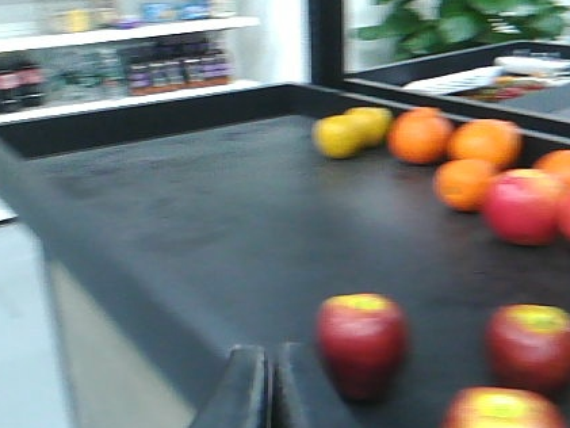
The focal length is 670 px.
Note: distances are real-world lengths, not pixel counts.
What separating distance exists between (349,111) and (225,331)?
92.6cm

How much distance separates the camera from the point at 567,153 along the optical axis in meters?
0.909

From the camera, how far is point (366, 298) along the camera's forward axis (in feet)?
1.853

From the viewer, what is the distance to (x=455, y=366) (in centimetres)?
60.2

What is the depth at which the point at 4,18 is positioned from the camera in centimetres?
295.2

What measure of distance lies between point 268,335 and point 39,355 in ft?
4.563

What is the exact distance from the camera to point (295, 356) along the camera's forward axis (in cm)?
11.4

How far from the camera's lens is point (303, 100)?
4.936 feet

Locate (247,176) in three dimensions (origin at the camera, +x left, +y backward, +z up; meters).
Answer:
(0.064, -1.120, 0.062)

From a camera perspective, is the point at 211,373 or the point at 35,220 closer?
the point at 211,373

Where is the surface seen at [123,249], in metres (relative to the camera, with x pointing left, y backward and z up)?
(0.168, -0.691, -0.037)

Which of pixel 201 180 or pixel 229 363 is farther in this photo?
pixel 201 180

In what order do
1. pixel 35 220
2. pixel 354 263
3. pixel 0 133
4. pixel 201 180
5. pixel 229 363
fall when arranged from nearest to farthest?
pixel 229 363 → pixel 354 263 → pixel 35 220 → pixel 201 180 → pixel 0 133

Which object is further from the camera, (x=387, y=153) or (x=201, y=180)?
(x=387, y=153)

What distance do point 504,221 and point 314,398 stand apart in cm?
77.1

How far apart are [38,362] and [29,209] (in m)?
1.008

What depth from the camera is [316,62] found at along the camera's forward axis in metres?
1.524

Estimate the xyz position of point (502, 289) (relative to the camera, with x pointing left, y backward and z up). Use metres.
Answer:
(-0.236, -0.737, -0.082)

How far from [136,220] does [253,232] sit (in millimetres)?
177

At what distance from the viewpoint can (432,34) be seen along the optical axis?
288.8 cm

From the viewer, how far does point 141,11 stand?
10.763 feet

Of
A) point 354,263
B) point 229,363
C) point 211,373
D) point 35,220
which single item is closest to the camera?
point 229,363

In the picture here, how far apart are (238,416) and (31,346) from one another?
197.0cm
